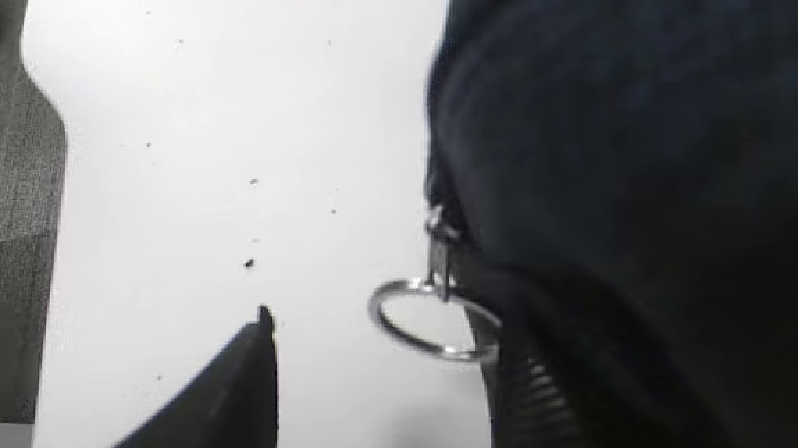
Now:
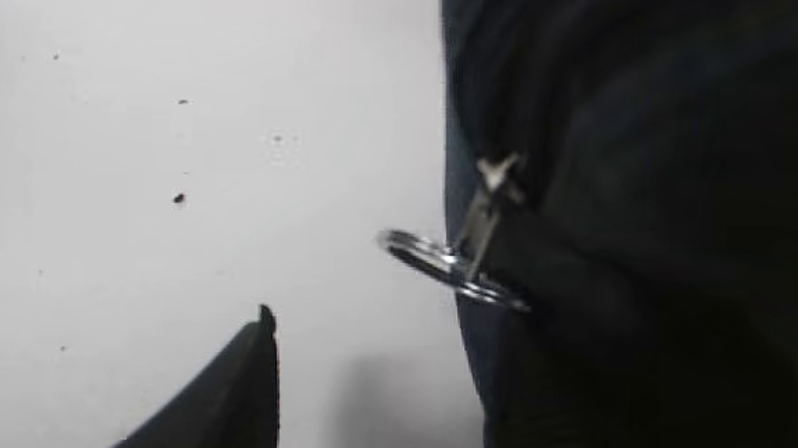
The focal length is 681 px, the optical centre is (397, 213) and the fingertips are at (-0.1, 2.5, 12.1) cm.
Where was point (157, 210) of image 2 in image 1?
[230, 274]
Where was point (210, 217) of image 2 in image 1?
[274, 280]
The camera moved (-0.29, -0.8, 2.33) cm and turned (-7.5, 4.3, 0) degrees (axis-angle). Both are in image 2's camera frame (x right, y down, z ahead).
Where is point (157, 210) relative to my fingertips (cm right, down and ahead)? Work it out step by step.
In image 1: (230, 274)
Lens distortion: small
With the camera's turn undone = (230, 274) rotated by (7.5, -4.3, 0) degrees = (175, 185)
Parallax in y = 185 - 210 = -25 px
Pixels from centre = 185 - 213 = -28 px
Depth = (focal length * move down - pixels from centre * move ahead) / parallax = (681 * (-0.8) - (-28) * 2.33) / (-25) = (-544.8 - (-65.24)) / (-25) = -479.56 / (-25) = 19.2 cm
Right of the camera = (x - centre x) * depth / focal length = (157 - 397) * 19.2 / 681 = -6.8 cm
Down from the camera = (y - centre y) * depth / focal length = (210 - 213) * 19.2 / 681 = -0.1 cm
From the fingertips = (right, down, depth) - fingertips = (-6.8, -0.1, 19.2) - (-0.1, 2.5, 12.1) = (-6.7, -2.6, 7.1) cm
If I closed now, would that point be between the fingertips? no
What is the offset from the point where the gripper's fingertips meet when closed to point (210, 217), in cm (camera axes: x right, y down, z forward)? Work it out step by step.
In image 1: (274, 280)
Lens distortion: small
With the camera's turn undone = (274, 280) rotated by (7.5, -4.3, 0) degrees = (221, 191)
Parallax in y = 191 - 217 = -26 px
Pixels from centre = 191 - 213 = -22 px
Depth = (focal length * move down - pixels from centre * move ahead) / parallax = (681 * (-0.8) - (-22) * 2.33) / (-26) = (-544.8 - (-51.26)) / (-26) = -493.54 / (-26) = 19.0 cm
Right of the camera = (x - centre x) * depth / focal length = (210 - 397) * 19.0 / 681 = -5.2 cm
Down from the camera = (y - centre y) * depth / focal length = (217 - 213) * 19.0 / 681 = 0.1 cm
From the fingertips = (right, down, depth) - fingertips = (-5.2, 0.1, 19.0) - (-0.1, 2.5, 12.1) = (-5.1, -2.4, 6.9) cm
If I closed now, would that point be between the fingertips? no
